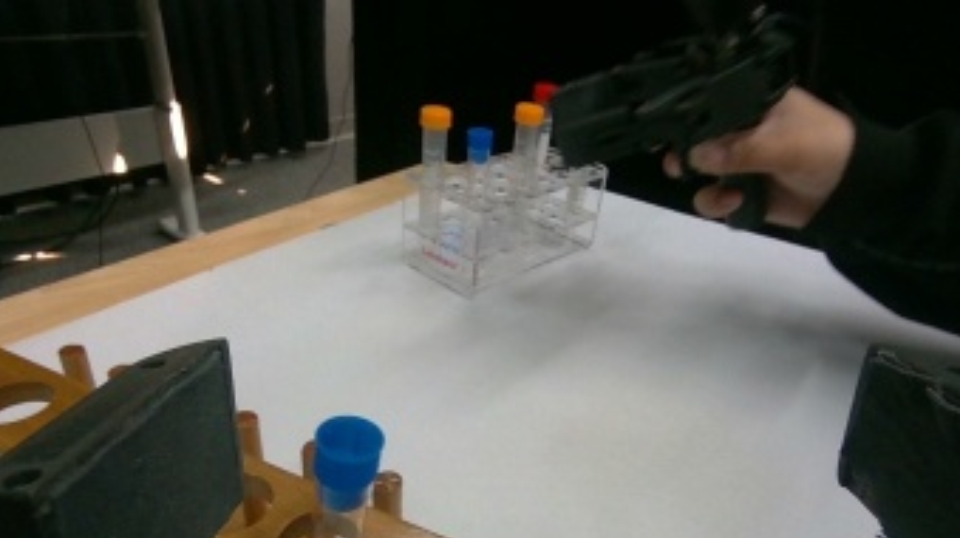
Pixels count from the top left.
Question: Would you say the blue cap seen at column 349, row 440 is wider than 1 inch? Write 1 for yes and 0 for no.
Answer: 0

Question: How long is the blue cap seen at column 349, row 440 in reality?
Answer: 0.9 inches

